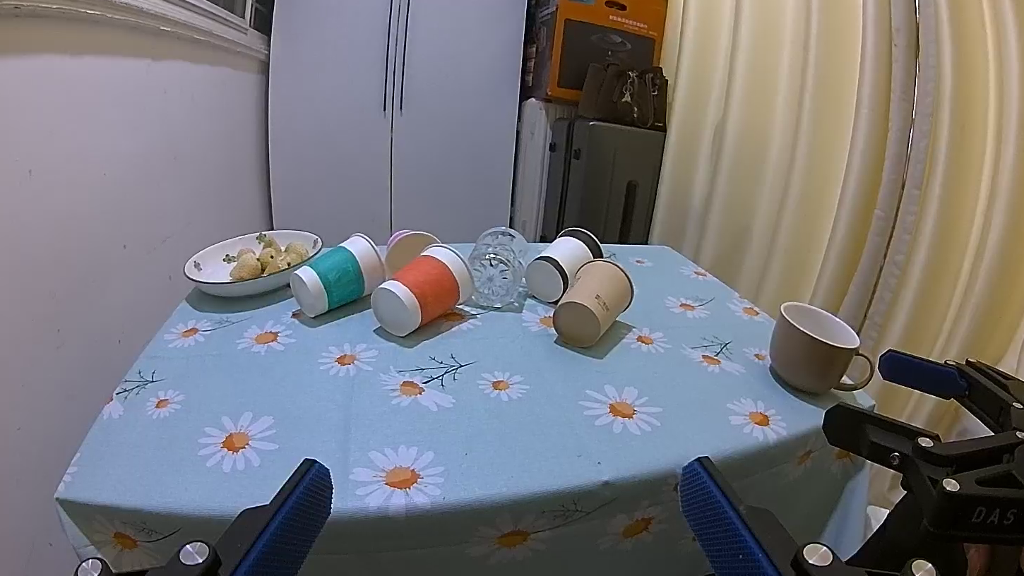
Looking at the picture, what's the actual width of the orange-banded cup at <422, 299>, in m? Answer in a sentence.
To fit around the orange-banded cup at <422, 299>, the fingers should spread 0.063 meters.

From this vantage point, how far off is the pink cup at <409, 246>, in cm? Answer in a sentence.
The estimated depth of the pink cup at <409, 246> from the camera is 48.4 centimeters.

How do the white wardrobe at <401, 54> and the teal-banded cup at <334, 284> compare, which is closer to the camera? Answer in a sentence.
In the depth comparison of the white wardrobe at <401, 54> and the teal-banded cup at <334, 284>, the closer one is the teal-banded cup.

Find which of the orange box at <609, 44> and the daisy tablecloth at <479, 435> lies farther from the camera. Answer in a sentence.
Comparing the daisy tablecloth at <479, 435> and the orange box at <609, 44>, the more distant object is the orange box.

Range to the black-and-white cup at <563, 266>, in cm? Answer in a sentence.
The black-and-white cup at <563, 266> is at a depth of 49.6 centimeters.

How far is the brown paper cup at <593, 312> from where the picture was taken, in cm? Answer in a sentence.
Looking through the camera, the brown paper cup at <593, 312> is about 40.5 centimeters away.

